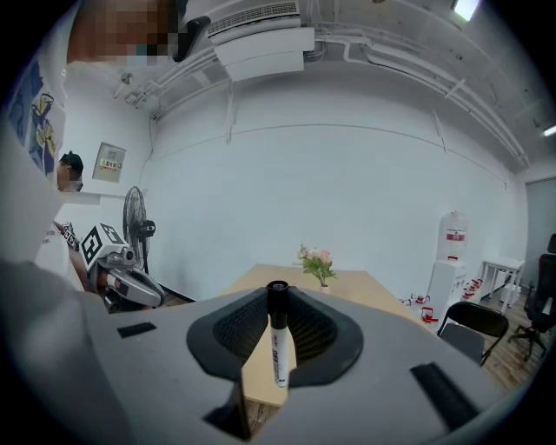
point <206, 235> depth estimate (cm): 136
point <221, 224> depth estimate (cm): 132
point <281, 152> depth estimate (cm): 118
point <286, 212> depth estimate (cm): 117
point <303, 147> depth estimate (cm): 114
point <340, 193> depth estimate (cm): 107
